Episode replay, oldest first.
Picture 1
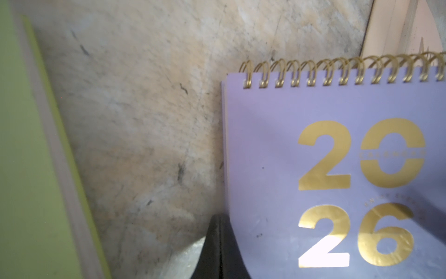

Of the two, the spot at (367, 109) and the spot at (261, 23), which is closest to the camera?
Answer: the spot at (367, 109)
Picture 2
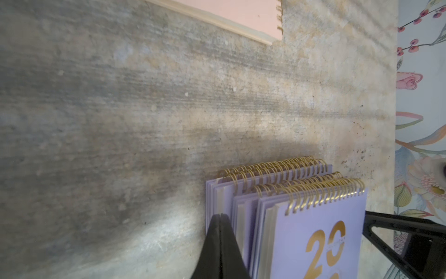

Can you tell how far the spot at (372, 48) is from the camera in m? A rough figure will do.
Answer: 0.31 metres
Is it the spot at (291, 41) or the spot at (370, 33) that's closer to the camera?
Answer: the spot at (291, 41)
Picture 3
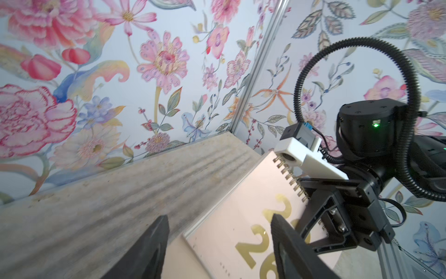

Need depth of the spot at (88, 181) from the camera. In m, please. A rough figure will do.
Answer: 0.39 metres
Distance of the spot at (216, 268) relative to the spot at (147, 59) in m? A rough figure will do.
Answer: 0.41 metres
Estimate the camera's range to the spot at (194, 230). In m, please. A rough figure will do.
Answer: 0.14 metres
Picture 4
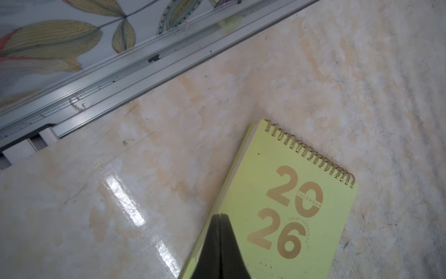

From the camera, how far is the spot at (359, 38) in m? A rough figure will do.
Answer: 0.20 metres
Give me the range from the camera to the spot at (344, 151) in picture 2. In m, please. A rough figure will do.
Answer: 0.26 metres
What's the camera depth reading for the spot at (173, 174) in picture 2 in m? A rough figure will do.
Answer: 0.11 metres
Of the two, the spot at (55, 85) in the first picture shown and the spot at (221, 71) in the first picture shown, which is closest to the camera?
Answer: the spot at (55, 85) in the first picture shown
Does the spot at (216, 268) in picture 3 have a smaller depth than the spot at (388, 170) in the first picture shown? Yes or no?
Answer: no
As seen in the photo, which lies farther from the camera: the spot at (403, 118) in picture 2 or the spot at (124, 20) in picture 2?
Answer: the spot at (403, 118) in picture 2
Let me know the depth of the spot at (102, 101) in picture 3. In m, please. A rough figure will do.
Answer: 0.35 metres
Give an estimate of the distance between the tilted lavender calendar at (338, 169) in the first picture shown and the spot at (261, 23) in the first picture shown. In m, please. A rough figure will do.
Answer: 0.10 metres
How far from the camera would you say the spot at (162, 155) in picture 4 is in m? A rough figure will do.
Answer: 0.15 metres
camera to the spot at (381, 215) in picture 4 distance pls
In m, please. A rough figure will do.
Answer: 0.22 metres
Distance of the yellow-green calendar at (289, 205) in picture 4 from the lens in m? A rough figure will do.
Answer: 0.16 metres
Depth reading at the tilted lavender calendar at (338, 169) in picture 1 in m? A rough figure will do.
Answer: 0.09 metres
